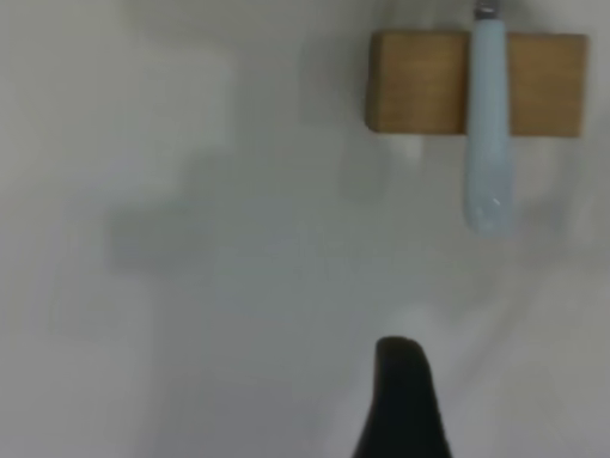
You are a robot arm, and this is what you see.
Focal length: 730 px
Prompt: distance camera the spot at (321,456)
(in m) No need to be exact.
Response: Roughly 0.29 meters.

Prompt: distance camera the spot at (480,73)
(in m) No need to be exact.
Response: Roughly 0.21 meters.

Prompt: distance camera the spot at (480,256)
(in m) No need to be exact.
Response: Roughly 0.27 meters.

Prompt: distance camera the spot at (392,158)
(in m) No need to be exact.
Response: Roughly 0.26 meters.

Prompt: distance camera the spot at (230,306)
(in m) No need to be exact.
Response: Roughly 0.27 meters.

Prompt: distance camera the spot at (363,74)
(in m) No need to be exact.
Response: Roughly 0.26 meters.

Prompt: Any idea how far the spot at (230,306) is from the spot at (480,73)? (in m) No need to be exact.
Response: 0.12 meters or so.

